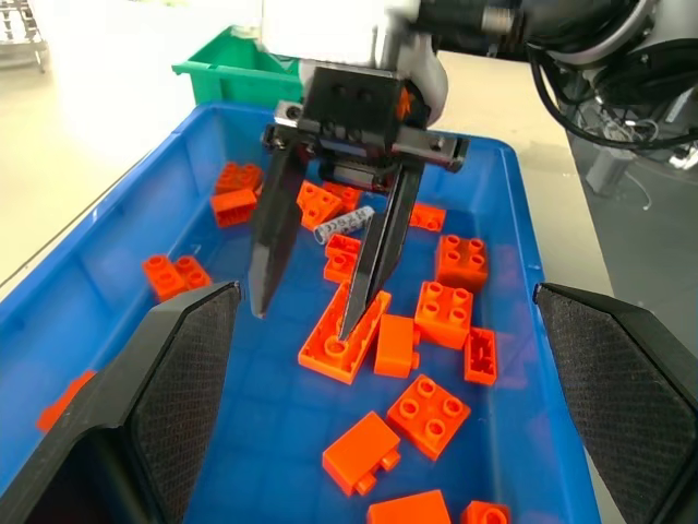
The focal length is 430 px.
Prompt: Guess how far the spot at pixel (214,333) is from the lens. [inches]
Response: 3.3 inches

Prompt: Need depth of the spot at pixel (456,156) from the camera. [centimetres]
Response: 16.6 centimetres

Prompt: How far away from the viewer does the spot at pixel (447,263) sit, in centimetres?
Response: 26.6 centimetres

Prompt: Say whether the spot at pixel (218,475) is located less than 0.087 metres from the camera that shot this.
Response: no

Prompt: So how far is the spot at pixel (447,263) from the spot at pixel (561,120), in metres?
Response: 0.133 metres

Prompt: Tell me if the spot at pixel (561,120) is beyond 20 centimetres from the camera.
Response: yes

